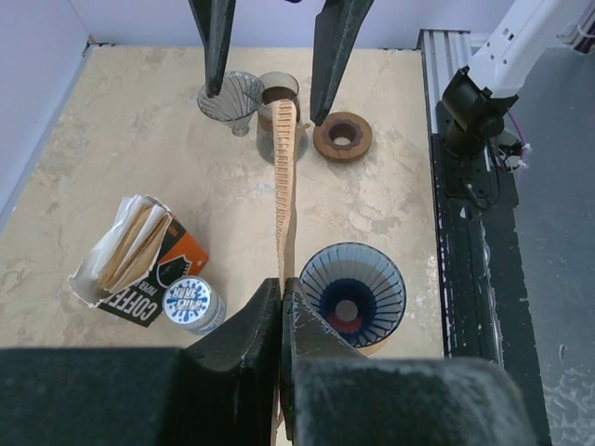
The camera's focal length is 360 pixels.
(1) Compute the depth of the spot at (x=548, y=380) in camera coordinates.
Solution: 0.448 metres
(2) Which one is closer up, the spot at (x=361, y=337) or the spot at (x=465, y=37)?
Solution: The spot at (x=361, y=337)
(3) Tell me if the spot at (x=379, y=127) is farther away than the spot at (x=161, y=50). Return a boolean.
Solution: False
